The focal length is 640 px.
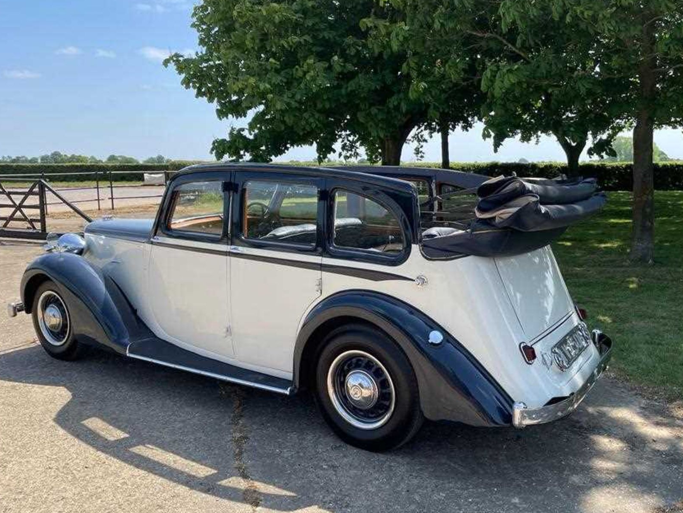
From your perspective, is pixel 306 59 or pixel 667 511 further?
pixel 306 59

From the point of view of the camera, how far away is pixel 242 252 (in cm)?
446

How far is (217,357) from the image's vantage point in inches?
184

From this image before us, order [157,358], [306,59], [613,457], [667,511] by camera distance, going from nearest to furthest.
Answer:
1. [667,511]
2. [613,457]
3. [157,358]
4. [306,59]

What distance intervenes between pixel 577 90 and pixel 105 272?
674 cm

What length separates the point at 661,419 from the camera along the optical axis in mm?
4420

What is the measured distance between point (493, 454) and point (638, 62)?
22.5 ft

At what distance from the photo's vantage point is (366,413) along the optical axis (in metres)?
3.94

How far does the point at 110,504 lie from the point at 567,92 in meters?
7.90

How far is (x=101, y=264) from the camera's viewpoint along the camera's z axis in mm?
5534

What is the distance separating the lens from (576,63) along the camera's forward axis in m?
8.74

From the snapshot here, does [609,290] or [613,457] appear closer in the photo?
[613,457]

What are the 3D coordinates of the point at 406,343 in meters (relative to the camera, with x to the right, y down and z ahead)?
(0.37, 0.49, 3.63)

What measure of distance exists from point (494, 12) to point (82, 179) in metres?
34.6

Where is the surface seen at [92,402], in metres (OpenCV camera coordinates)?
(-1.82, 1.07, 4.70)

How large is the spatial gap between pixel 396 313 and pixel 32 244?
1157 cm

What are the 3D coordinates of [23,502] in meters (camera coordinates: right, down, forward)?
(-1.66, 1.28, 3.36)

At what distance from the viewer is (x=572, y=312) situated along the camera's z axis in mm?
4438

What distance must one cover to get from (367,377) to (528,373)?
928 mm

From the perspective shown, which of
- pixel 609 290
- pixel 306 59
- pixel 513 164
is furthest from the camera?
pixel 513 164

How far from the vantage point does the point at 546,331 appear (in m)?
3.93

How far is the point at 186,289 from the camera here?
15.8 ft

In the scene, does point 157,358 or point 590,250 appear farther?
point 590,250
